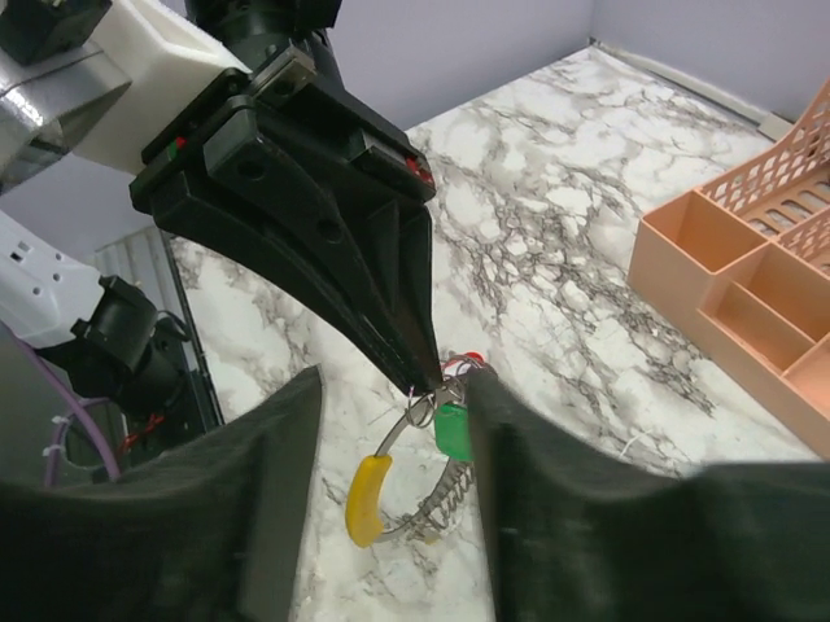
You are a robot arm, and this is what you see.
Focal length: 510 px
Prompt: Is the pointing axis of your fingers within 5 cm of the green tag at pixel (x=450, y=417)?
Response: no

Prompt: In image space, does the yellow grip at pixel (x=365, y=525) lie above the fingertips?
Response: No.

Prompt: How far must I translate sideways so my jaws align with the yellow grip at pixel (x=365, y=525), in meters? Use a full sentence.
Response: The lateral shift required before the jaws line up with the yellow grip at pixel (x=365, y=525) is 0.018 m to the left.

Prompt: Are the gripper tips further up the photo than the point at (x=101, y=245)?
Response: No.

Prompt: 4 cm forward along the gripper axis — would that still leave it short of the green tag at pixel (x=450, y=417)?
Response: no

